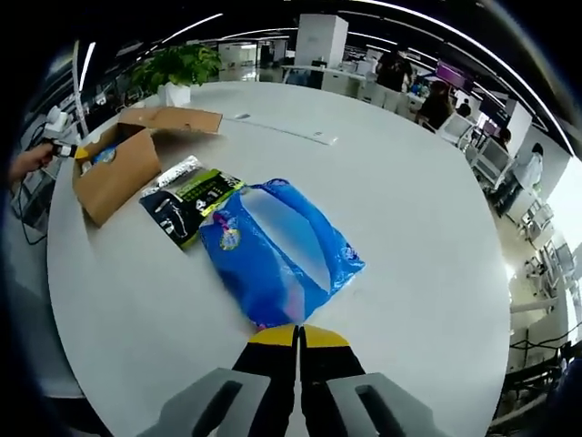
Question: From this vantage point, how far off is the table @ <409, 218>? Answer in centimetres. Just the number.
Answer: 24.4

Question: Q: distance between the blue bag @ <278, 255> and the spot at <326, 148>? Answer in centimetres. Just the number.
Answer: 27.7

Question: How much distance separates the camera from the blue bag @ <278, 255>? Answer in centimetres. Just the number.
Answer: 13.4

